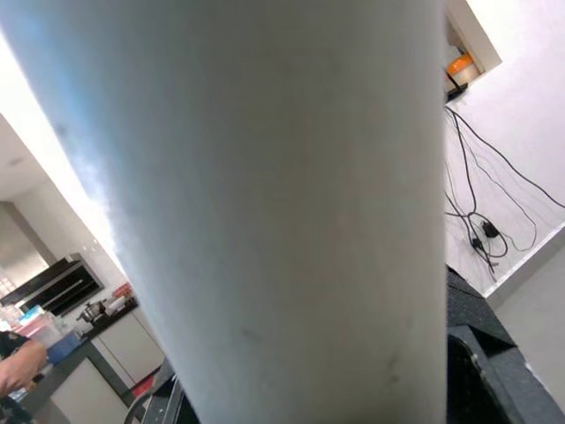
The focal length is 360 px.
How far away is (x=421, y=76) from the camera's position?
4.8 centimetres

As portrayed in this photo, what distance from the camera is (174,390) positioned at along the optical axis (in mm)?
68

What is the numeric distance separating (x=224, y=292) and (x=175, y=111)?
26 mm

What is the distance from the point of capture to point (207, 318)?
56mm

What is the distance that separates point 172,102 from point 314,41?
0.019 meters

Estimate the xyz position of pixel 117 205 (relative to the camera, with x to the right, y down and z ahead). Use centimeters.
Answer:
(-2.4, -0.1, 5.3)

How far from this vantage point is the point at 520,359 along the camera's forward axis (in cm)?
6.5

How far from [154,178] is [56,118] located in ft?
0.058

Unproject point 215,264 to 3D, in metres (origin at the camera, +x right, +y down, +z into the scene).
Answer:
(-0.010, 0.008, 0.052)

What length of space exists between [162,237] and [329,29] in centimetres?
3.6

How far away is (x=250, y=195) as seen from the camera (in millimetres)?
47

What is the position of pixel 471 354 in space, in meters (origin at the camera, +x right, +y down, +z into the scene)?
(0.035, 0.027, 0.065)

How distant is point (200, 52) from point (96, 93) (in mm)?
15

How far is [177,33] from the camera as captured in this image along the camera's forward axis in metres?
0.041

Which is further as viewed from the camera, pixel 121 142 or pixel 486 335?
pixel 486 335

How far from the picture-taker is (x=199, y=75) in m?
0.042

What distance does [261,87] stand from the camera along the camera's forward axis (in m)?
0.043

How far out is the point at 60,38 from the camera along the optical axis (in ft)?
0.143

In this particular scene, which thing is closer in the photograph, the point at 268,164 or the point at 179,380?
the point at 268,164

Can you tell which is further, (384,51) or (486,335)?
(486,335)

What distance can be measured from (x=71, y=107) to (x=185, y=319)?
0.036 meters
